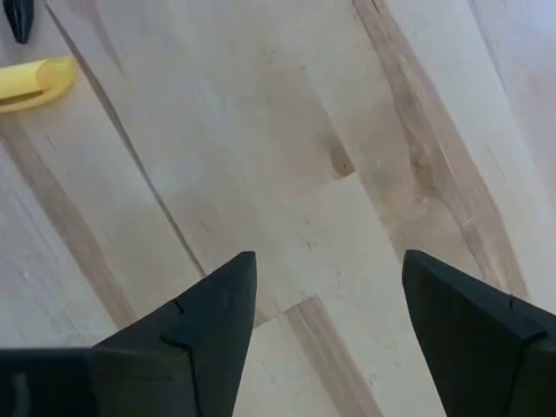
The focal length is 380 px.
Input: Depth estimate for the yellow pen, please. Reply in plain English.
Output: I'd say 15 centimeters.
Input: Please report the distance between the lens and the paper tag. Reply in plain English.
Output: I can't spot any paper tag.
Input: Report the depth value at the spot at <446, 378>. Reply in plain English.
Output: 8 centimeters.
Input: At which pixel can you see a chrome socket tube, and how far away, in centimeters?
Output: This photo doesn't show any chrome socket tube.
